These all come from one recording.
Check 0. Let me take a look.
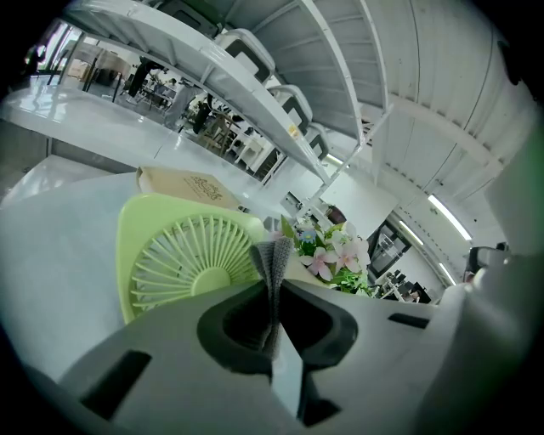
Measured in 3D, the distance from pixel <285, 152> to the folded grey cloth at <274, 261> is 1.275 m.
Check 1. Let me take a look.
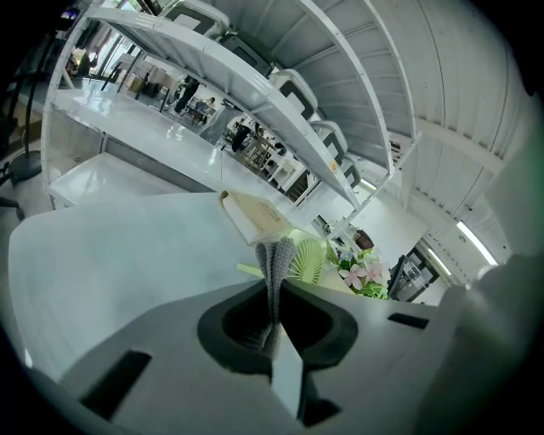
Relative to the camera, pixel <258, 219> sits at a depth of 0.315 m.
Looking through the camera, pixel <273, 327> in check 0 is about 0.088 m away.
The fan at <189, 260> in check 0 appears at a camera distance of 0.081 m.
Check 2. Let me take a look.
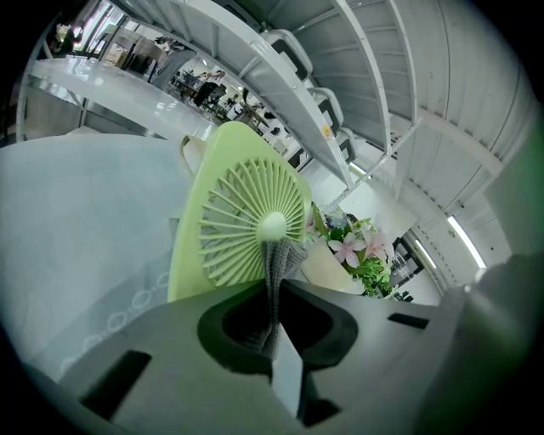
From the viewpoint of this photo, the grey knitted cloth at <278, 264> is 0.096 m away.
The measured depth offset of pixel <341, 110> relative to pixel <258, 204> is 0.735 m.
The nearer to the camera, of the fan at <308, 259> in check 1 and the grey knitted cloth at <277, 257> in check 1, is the grey knitted cloth.
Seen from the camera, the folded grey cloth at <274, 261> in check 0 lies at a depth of 0.097 m.
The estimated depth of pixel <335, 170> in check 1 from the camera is 0.623 m.
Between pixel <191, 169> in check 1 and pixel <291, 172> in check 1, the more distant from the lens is pixel <291, 172> in check 1.
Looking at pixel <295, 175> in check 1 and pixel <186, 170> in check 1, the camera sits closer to pixel <186, 170> in check 1.
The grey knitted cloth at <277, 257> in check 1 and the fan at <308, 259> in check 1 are 0.105 m apart.
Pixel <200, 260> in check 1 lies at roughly 0.178 m from the camera.
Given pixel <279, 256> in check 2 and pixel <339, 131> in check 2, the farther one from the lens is pixel <339, 131> in check 2.
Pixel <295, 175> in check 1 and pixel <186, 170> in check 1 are 3.487 m apart.
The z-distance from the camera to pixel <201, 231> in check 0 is 0.090 m.
